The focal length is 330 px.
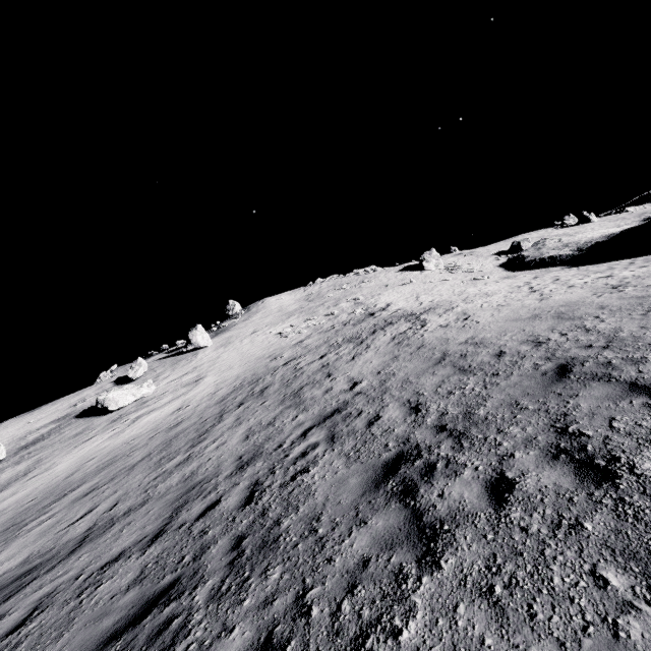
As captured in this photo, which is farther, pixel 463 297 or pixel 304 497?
pixel 463 297

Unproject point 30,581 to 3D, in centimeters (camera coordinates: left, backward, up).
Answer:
(645, -711, -558)

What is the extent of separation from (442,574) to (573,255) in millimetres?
40378

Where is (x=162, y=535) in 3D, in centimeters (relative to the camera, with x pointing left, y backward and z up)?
(336, -670, -432)

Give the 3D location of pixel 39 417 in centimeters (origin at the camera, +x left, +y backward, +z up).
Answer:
(2451, -2786, -788)

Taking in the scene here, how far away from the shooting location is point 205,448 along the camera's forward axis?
11.3 metres

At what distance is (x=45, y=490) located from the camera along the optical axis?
45.1 ft

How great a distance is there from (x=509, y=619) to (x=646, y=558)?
121 cm

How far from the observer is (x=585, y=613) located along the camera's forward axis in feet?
7.94

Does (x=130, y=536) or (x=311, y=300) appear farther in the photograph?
(x=311, y=300)

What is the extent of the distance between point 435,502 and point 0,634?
7671 millimetres

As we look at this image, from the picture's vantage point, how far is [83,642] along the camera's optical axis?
14.6ft

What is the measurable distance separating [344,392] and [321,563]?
7277 millimetres

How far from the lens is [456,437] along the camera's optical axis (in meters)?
5.75

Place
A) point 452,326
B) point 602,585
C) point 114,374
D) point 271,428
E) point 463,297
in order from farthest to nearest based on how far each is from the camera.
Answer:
1. point 114,374
2. point 463,297
3. point 452,326
4. point 271,428
5. point 602,585

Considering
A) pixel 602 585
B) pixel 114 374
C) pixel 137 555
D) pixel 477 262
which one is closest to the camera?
pixel 602 585

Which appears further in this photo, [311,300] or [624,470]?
[311,300]

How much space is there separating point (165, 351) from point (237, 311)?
548 inches

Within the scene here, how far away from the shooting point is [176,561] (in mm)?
5555

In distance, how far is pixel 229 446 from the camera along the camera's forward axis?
1061 centimetres

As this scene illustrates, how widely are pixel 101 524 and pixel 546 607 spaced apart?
1050 centimetres

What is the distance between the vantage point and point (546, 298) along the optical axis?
47.6 ft

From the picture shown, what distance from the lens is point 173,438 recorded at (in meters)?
13.8
